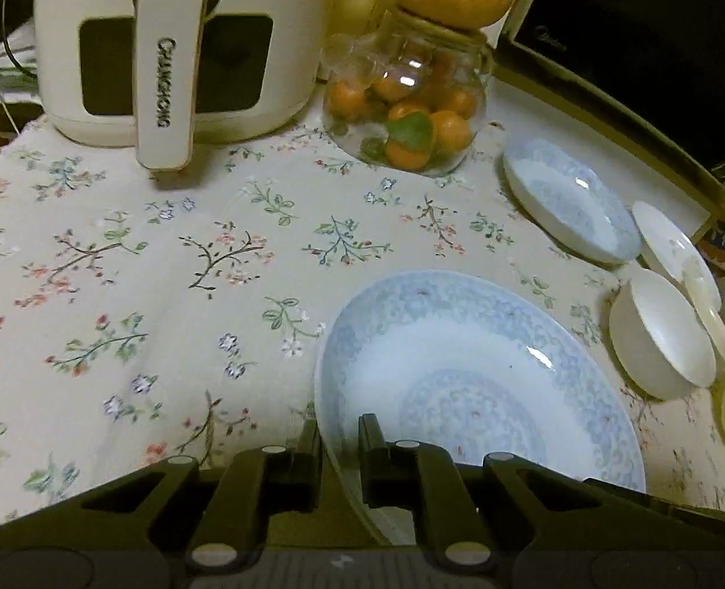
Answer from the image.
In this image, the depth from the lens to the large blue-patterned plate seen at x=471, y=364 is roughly 213 millimeters.
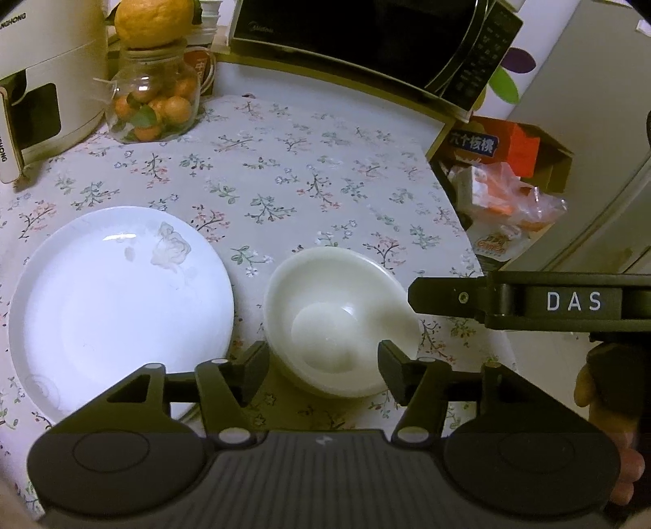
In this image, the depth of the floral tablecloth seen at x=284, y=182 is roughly 355 millimeters.
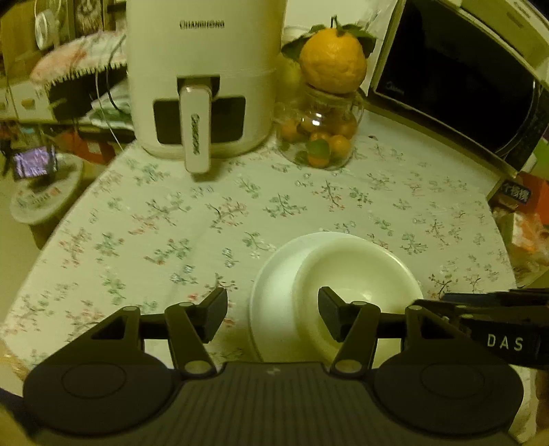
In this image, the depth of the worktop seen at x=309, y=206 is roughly 351 millimeters.
